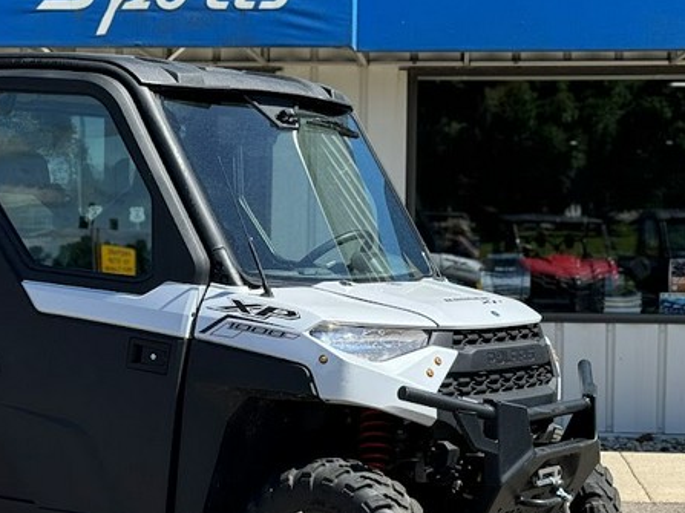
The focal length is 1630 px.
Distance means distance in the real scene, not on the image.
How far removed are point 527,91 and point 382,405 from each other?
22.1 feet

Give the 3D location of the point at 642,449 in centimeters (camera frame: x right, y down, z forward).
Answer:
(214, 138, 1179)

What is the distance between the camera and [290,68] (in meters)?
12.3

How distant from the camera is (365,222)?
701 cm

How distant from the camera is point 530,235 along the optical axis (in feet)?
40.2

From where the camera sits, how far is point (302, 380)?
596 centimetres

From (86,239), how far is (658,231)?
662cm

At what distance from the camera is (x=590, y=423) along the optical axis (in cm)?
674

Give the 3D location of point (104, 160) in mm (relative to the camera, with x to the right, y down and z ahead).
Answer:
(-943, -385, 6464)

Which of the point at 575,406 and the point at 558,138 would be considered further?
the point at 558,138

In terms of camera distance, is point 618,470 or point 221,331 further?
point 618,470

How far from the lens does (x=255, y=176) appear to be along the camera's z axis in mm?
6644

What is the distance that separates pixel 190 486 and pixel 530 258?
6434 mm

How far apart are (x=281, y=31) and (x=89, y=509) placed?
5.08 metres

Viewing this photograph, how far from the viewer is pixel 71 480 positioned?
6.42m

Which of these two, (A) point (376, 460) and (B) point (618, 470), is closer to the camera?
(A) point (376, 460)

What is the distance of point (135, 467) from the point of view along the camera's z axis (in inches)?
248

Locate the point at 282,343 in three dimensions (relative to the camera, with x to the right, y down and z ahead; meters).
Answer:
(-0.22, 0.32, 6.00)

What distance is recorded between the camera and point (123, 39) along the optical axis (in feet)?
35.8

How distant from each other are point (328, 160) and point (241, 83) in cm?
51

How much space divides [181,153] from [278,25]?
4568mm
